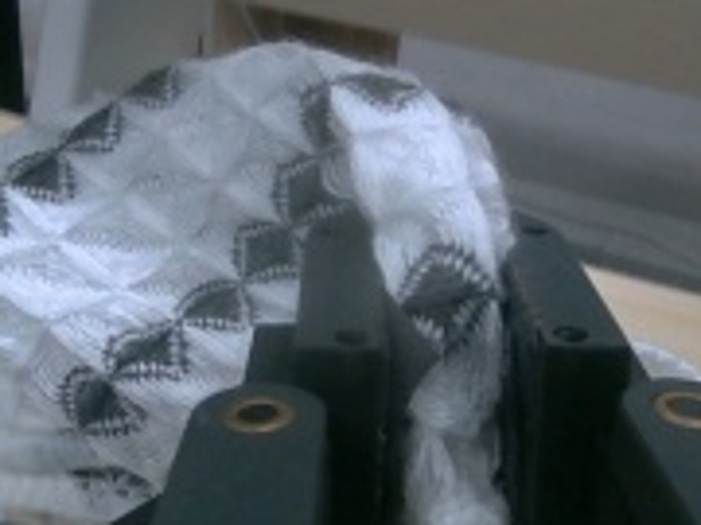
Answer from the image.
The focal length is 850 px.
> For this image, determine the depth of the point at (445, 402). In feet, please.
0.3 feet from the camera.
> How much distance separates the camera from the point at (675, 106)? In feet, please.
It's about 7.5 feet away.
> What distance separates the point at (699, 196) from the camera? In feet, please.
About 6.2 feet from the camera.
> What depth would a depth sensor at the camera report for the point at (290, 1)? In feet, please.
Looks like 5.6 feet.
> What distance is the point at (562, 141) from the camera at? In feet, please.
Approximately 6.8 feet.
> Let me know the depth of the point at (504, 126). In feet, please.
It's roughly 6.9 feet from the lens.
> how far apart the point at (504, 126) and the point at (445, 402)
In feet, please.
Close to 6.9 feet.
